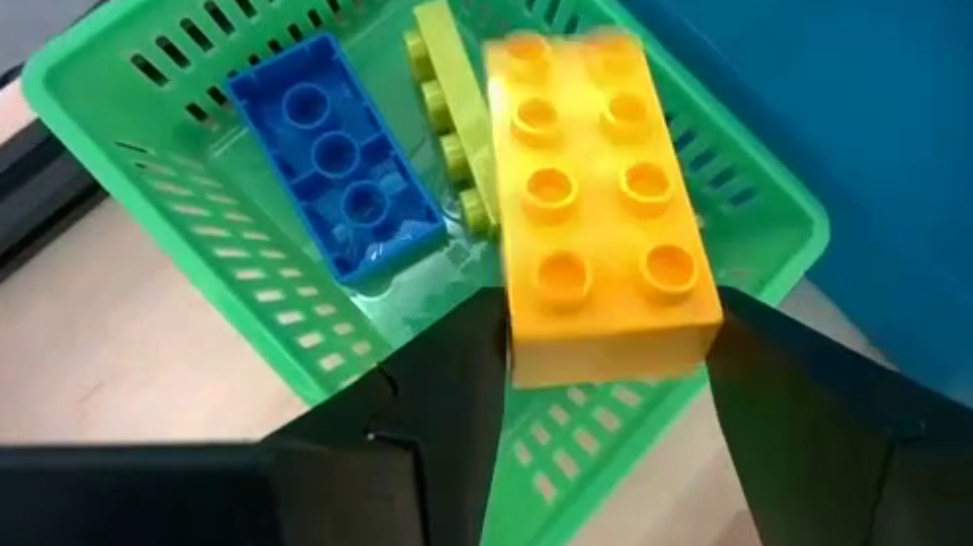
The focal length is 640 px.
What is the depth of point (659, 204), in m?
0.102
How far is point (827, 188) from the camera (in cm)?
15.4
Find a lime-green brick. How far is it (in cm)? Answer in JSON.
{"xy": [447, 101], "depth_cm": 16.9}
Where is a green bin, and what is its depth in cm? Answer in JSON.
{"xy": [159, 62], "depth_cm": 15.7}
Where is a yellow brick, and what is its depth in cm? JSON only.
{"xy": [592, 210], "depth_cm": 10.4}
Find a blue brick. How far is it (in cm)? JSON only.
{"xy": [341, 159], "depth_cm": 17.5}
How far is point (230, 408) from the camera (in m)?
0.180
